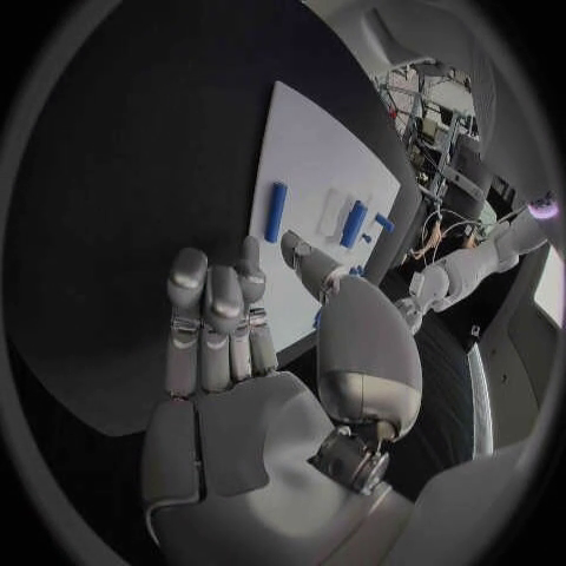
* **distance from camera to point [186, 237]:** 5.3 inches
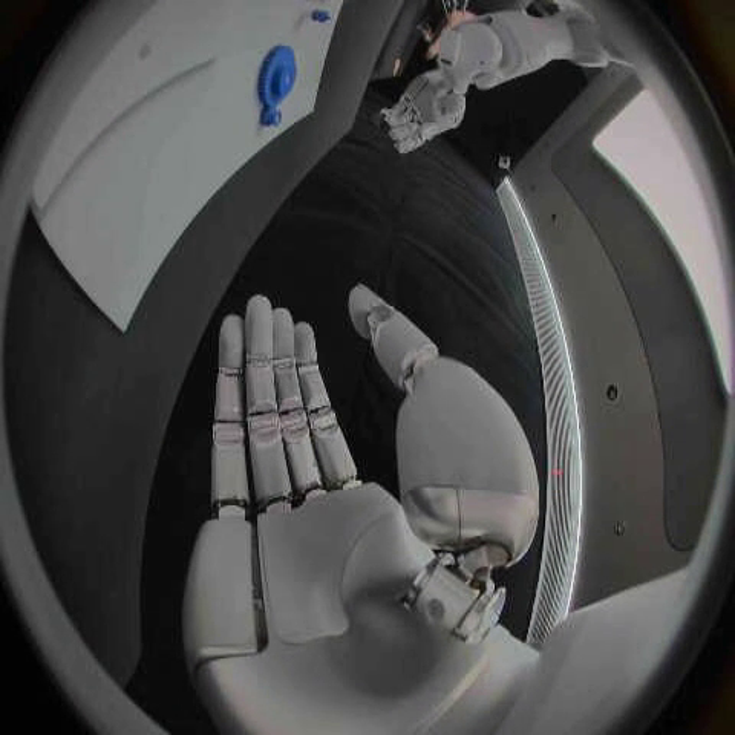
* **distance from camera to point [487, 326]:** 40.8 inches
